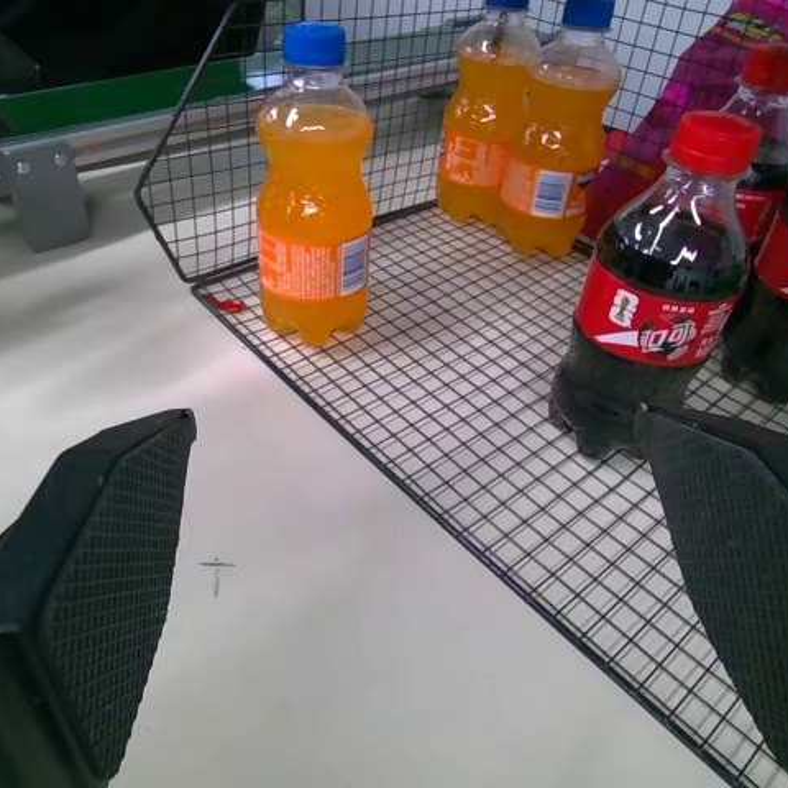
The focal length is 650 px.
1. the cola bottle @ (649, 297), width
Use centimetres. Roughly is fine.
roughly 6 centimetres
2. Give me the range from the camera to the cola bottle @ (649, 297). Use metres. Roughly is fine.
roughly 0.26 metres
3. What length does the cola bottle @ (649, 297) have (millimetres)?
roughly 152 millimetres
